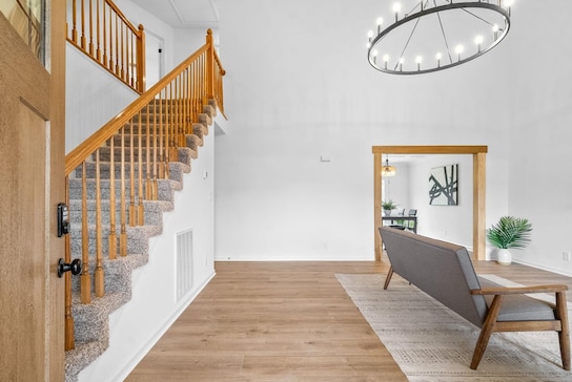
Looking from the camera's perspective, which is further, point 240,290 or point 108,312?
point 240,290

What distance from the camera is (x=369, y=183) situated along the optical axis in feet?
17.5

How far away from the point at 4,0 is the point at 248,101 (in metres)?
4.73

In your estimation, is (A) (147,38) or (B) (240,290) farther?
(A) (147,38)

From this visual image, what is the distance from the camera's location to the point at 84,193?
157cm

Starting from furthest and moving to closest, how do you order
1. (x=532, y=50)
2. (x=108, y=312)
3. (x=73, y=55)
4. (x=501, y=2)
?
(x=532, y=50) → (x=73, y=55) → (x=501, y=2) → (x=108, y=312)

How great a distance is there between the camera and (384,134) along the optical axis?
538cm

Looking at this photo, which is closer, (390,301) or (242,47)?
(390,301)

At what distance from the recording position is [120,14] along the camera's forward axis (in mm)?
3815

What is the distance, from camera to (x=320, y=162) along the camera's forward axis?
5345 millimetres

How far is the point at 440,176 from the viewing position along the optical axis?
8.20 m

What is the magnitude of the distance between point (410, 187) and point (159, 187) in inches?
387

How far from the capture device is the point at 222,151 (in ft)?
17.4

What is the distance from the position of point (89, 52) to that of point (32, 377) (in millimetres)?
3734

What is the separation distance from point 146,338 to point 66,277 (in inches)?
39.0

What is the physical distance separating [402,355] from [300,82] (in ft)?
15.2

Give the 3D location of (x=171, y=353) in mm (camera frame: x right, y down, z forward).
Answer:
(-849, 1209, 2134)

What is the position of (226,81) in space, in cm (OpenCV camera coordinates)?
(-110, -202, 536)

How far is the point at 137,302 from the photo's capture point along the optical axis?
2045 mm

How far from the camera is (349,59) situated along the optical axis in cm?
541

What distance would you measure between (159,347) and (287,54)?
16.6ft

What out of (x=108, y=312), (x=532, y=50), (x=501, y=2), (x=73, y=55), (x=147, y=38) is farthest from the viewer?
(x=147, y=38)

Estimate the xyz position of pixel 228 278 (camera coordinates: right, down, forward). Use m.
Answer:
(-0.81, 1.24, 4.06)
